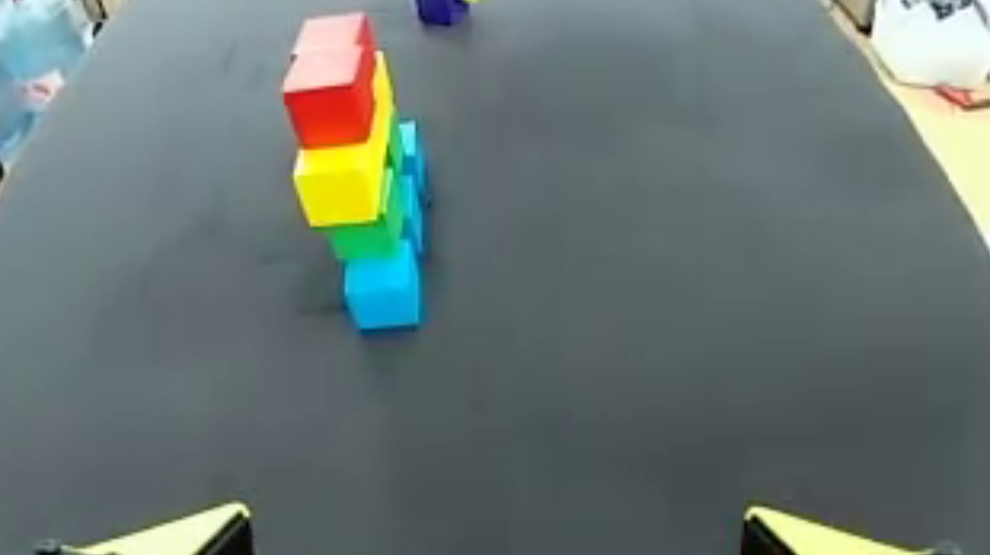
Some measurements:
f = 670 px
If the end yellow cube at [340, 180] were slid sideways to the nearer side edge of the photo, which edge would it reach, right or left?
left
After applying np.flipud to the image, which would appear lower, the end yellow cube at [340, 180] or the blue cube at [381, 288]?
the end yellow cube
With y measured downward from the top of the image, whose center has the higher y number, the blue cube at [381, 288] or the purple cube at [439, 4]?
the blue cube
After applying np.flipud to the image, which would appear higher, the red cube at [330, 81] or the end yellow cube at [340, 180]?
the end yellow cube
